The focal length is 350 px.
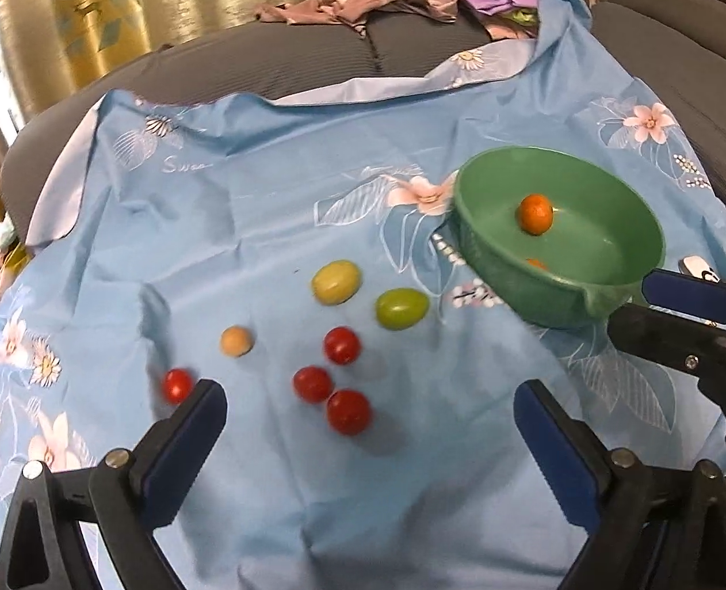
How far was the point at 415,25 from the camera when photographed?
0.536 meters

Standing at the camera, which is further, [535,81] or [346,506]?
[535,81]

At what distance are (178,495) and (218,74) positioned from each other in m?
0.603

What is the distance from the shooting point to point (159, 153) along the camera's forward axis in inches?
18.56

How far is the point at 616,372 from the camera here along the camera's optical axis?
23.3cm

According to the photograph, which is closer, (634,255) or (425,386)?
(425,386)

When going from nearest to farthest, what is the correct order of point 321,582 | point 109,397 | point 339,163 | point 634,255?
point 321,582, point 109,397, point 634,255, point 339,163

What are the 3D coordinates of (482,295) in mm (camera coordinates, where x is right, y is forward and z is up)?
(93, 262, 0)

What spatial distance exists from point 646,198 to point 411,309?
0.444 metres

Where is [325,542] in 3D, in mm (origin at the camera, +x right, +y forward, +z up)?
(-23, 165, -142)

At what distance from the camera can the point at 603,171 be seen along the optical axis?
0.295 m

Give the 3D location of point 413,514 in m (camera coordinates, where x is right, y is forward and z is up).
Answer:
(0.027, 0.168, -0.123)

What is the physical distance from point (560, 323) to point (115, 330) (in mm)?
393

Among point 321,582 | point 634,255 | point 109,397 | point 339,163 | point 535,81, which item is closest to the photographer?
point 321,582

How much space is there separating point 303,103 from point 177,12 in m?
0.583

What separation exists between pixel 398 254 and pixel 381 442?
0.589 ft

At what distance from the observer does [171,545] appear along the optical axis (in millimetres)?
174

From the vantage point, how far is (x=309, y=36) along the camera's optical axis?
19.80 inches

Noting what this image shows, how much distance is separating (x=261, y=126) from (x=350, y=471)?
51.8cm

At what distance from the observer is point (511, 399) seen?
0.216 meters

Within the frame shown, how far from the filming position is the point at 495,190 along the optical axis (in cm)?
34.5

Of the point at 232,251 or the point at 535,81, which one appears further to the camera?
the point at 535,81

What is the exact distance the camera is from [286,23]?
497mm
